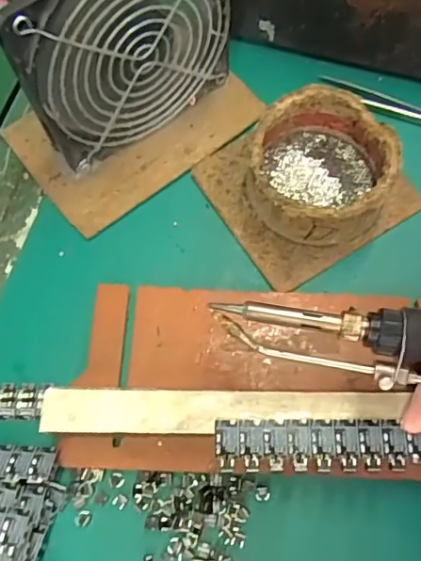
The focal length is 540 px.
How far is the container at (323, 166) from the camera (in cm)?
31.6
